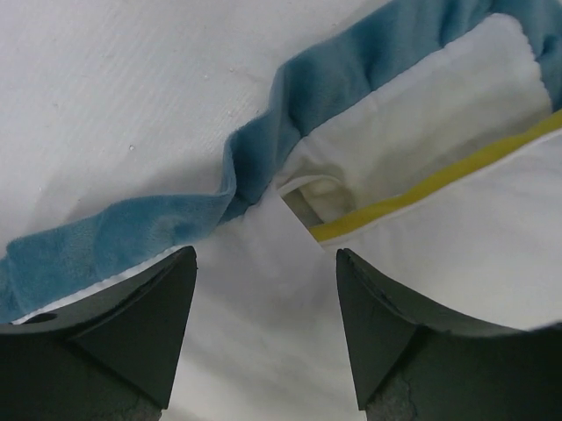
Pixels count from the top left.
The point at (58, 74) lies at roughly 20.8 cm from the camera.
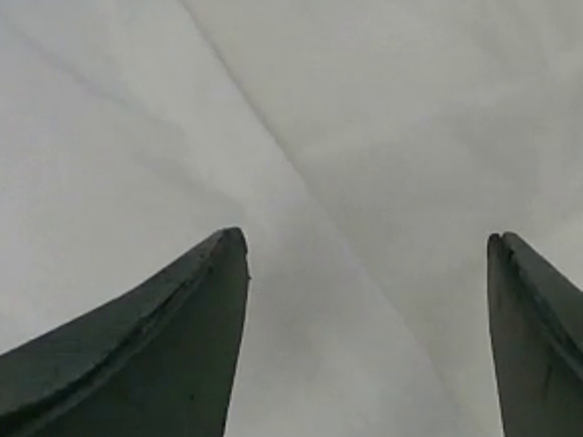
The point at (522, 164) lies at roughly 32.1 cm from the camera.
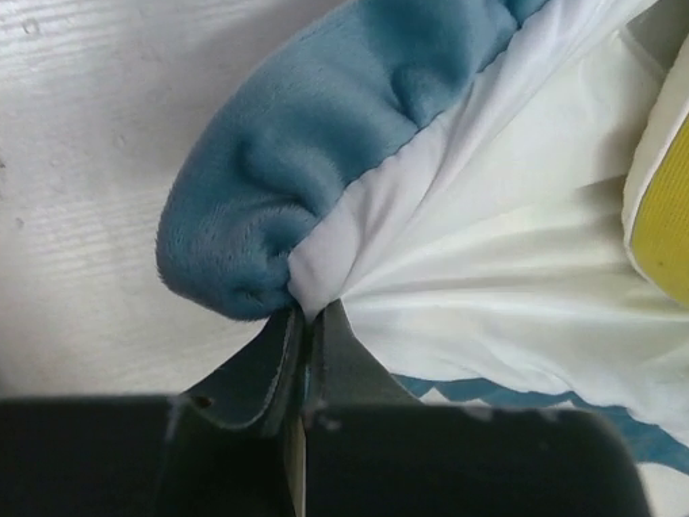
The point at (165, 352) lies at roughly 23.1 cm from the camera.
